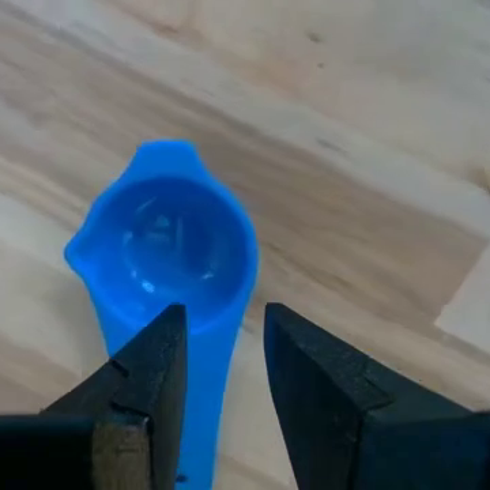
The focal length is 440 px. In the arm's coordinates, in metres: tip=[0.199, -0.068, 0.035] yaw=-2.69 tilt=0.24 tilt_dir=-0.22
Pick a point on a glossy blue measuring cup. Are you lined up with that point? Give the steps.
Glossy blue measuring cup: at (162, 247)
Going straight down, the gripper lands at: (237, 289)
Gap right in the picture ≈ -0.025 m
Gap up in the picture ≈ 0.011 m
Picture right, in the arm's axes = (cos(yaw), sin(yaw)) = (cos(-2.69), sin(-2.69)) = (-0.900, -0.436)
Picture up, in the arm's axes = (-sin(yaw), cos(yaw)) = (0.436, -0.900)
Move = gap right · picture right + gap up · picture up = -0.025 · (-0.900, -0.436) + 0.011 · (0.436, -0.900) = (0.027, 0.001) m
Target = tip + move = (0.199, -0.068) + (0.027, 0.001) = (0.226, -0.067) m
Length of the move = √(0.027² + 0.001²) = 0.027 m
Lined up (within 0.02 m)? 0.027 ≥ 0.02, so no
